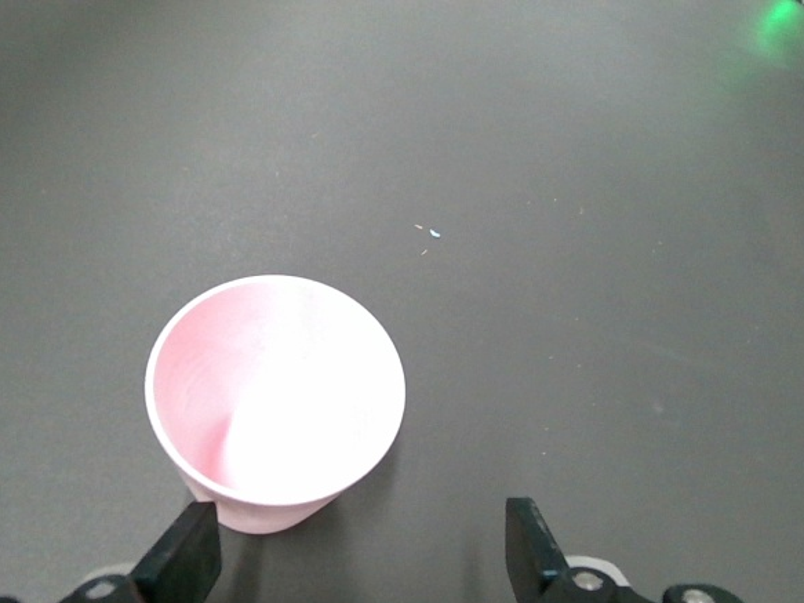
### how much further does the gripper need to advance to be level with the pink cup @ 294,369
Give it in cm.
Looks like 5.2 centimeters.

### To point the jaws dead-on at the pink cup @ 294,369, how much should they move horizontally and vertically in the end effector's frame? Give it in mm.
The gripper should go 31 millimeters to the left and 45 millimeters up.

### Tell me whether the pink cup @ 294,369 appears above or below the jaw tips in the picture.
In the picture, the pink cup @ 294,369 is above the jaw tips.

